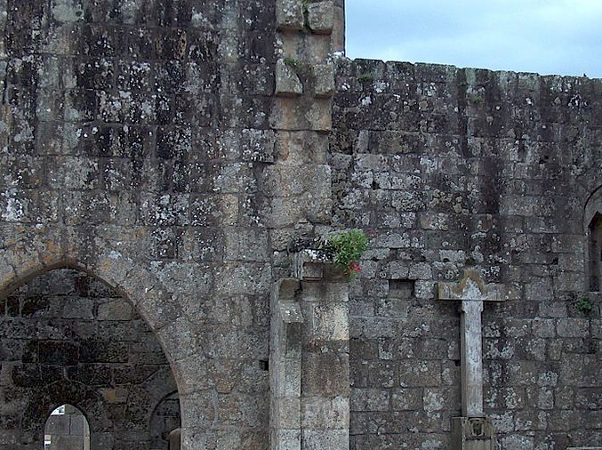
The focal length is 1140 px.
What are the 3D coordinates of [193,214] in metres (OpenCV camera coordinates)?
(-0.94, -0.09, 9.97)

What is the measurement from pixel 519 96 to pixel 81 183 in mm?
7470

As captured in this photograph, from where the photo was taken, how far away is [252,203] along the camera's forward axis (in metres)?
10.1

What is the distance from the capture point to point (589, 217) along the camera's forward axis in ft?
56.5

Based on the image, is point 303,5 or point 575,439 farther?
point 575,439

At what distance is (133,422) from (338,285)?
5054 mm

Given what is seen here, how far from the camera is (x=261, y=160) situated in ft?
33.2

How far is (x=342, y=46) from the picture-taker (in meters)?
18.0

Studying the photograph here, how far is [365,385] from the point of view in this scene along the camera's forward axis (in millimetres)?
14410

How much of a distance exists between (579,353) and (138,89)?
25.5ft

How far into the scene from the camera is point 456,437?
14491mm

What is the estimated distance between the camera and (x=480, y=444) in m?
14.4

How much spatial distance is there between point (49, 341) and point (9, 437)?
3.95 feet

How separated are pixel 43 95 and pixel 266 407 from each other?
130 inches

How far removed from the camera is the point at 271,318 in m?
9.82

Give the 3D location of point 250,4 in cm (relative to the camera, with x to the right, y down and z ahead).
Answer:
(-45, -196, 1030)

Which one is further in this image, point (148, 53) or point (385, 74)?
point (385, 74)

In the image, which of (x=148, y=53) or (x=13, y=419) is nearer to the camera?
(x=148, y=53)

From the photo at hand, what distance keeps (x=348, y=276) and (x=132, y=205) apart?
1.99 metres

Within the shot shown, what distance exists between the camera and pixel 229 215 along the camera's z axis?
1002 centimetres

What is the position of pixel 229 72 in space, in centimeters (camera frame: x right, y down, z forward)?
(-63, -135, 1021)
